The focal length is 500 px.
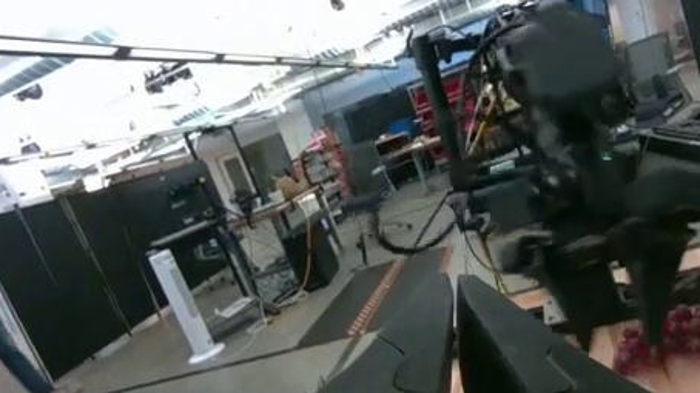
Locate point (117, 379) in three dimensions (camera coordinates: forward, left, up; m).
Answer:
(4.226, 1.862, -1.488)

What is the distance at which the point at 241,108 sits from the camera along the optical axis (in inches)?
219.91

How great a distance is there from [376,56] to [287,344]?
10.654 feet

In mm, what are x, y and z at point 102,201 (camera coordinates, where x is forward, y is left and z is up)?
(5258, 2436, -49)

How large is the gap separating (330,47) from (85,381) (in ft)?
12.84

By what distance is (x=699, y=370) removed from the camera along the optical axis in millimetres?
491

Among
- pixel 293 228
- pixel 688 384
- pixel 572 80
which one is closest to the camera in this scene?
pixel 572 80

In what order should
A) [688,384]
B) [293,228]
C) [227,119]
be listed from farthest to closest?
1. [227,119]
2. [293,228]
3. [688,384]

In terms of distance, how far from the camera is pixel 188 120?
546.2 centimetres

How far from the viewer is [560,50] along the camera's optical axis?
316mm

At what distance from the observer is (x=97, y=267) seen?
16.757 ft

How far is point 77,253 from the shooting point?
500.6cm

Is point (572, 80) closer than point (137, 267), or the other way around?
point (572, 80)

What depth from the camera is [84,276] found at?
500.9cm

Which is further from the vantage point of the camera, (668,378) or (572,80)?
(668,378)

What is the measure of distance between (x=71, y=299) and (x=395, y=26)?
4.15 metres

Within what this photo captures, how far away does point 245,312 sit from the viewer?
177.32 inches

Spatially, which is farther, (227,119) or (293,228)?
(227,119)

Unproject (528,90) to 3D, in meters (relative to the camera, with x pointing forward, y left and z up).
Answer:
(0.321, -0.118, 0.071)

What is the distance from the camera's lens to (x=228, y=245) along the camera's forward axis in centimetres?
457.6

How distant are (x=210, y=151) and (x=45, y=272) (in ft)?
5.99

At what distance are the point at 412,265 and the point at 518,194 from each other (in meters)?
3.91

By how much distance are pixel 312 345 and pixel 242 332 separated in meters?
1.07
